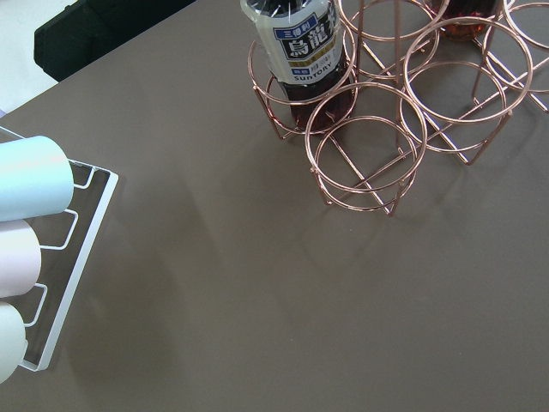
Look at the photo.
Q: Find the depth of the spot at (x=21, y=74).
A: 66.7 centimetres
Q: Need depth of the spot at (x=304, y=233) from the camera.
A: 40.1 centimetres
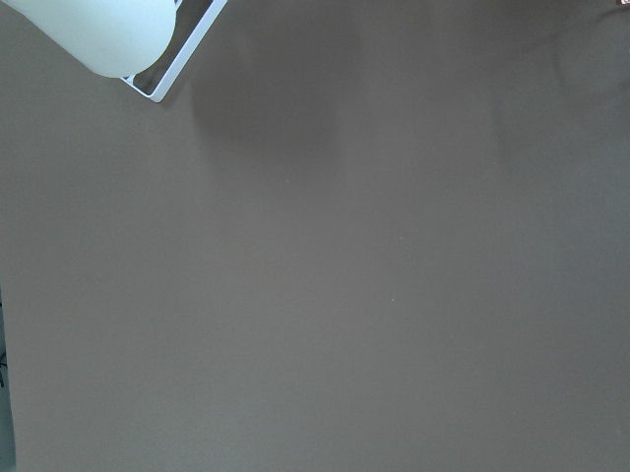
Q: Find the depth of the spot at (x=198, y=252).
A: 37.1 centimetres
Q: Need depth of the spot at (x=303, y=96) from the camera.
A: 35.7 centimetres
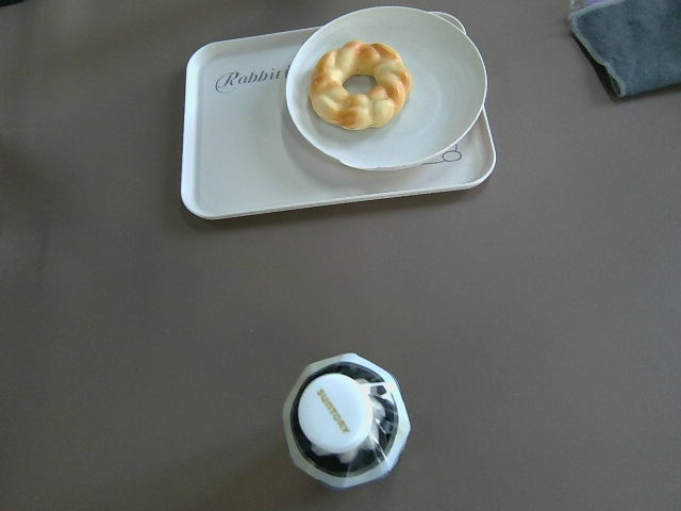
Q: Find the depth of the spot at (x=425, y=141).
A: 48.8 centimetres
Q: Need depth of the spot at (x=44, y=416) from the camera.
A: 42.6 centimetres
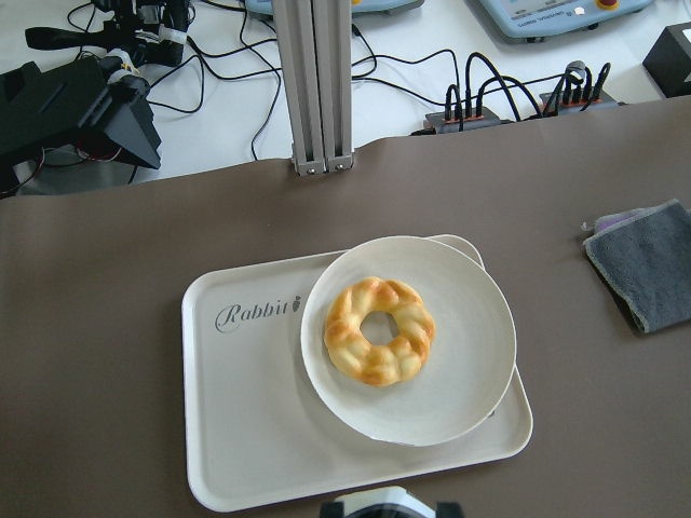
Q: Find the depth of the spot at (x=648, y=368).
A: 47.7 centimetres
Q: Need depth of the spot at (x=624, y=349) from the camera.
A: 48.5 centimetres
